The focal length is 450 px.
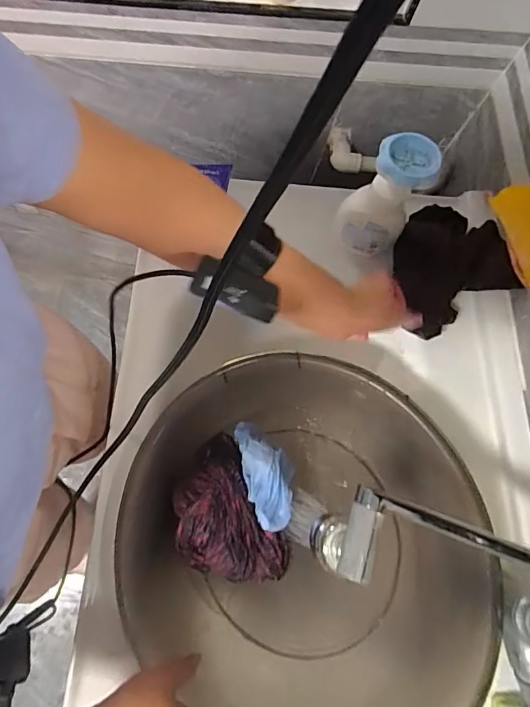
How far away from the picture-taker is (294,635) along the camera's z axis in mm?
611

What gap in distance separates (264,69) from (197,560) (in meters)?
0.683

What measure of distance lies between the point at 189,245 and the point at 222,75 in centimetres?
44.4

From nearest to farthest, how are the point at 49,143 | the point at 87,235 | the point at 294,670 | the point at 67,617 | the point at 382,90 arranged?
1. the point at 49,143
2. the point at 294,670
3. the point at 382,90
4. the point at 87,235
5. the point at 67,617

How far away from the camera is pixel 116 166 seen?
0.970 ft

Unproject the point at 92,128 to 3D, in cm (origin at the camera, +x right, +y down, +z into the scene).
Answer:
(-12.0, -15.8, 27.3)

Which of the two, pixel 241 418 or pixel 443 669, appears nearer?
pixel 443 669

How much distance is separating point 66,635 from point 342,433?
106.9 cm

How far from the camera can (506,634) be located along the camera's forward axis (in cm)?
50.2

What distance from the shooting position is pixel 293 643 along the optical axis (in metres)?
0.604

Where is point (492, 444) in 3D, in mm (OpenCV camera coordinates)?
(264, 94, 599)

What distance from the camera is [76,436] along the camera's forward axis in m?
0.523

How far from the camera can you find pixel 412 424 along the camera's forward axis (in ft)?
1.735

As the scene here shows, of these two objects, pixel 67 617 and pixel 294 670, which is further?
pixel 67 617

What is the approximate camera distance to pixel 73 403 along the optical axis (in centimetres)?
51.9

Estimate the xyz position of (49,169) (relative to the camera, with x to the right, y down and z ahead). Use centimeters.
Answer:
(-12.8, -11.1, 23.5)

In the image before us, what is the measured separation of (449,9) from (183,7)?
41.9 cm

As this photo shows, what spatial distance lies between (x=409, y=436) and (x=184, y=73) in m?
0.595

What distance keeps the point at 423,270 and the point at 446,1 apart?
0.429 metres

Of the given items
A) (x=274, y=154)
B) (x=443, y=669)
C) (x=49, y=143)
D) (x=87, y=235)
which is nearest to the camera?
(x=49, y=143)

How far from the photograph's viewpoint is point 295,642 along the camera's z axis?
1.986 feet

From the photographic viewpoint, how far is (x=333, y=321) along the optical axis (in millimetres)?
424

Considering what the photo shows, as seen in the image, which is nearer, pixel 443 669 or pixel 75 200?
pixel 75 200
